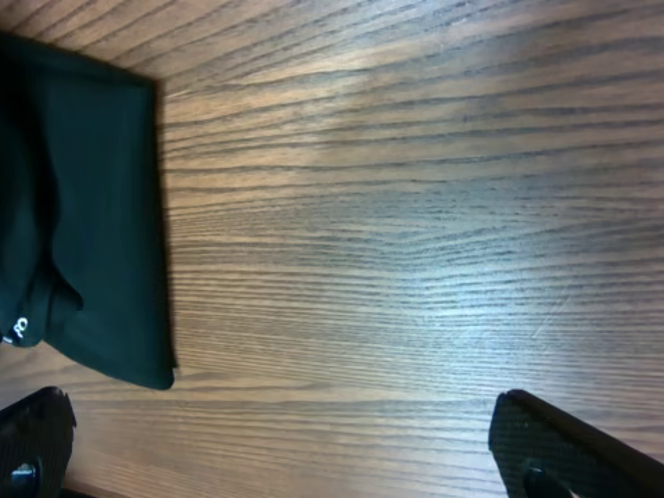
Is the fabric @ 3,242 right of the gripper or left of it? From what I can see, left.
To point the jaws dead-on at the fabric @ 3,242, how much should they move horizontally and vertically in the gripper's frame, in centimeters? Go 14.5 centimeters to the left and 2.2 centimeters down.
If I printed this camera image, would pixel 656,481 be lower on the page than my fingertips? Yes.
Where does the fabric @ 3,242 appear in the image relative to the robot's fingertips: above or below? In the image, the fabric @ 3,242 is above the robot's fingertips.
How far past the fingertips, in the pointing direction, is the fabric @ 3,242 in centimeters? The fabric @ 3,242: 13.9 centimeters.
